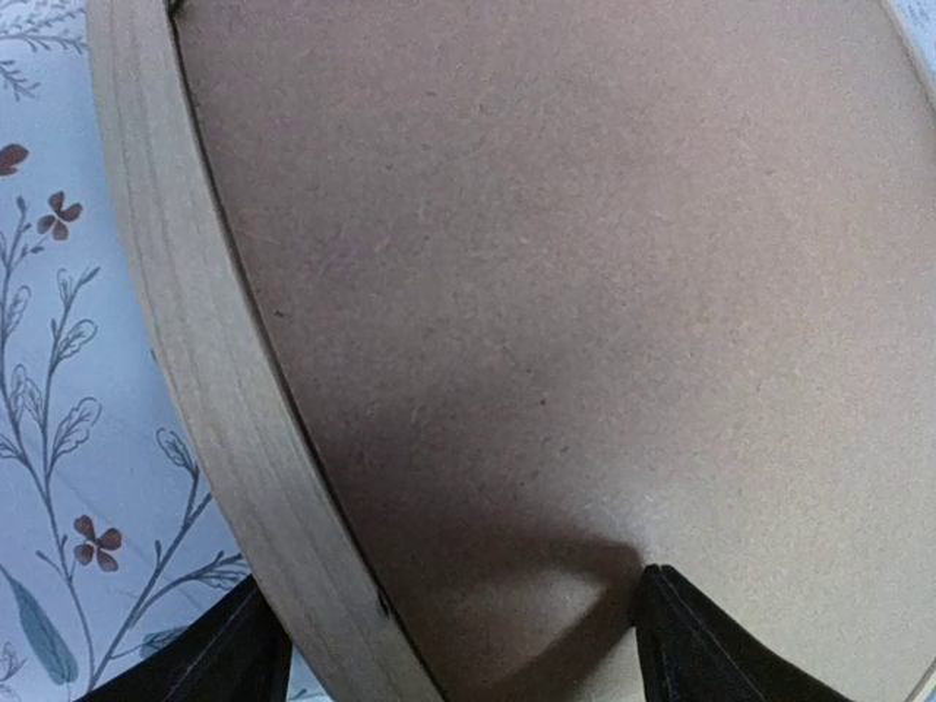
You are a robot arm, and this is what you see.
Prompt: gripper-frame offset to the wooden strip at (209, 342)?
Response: Left: 4.1 centimetres, up: 5.6 centimetres, forward: 0.3 centimetres

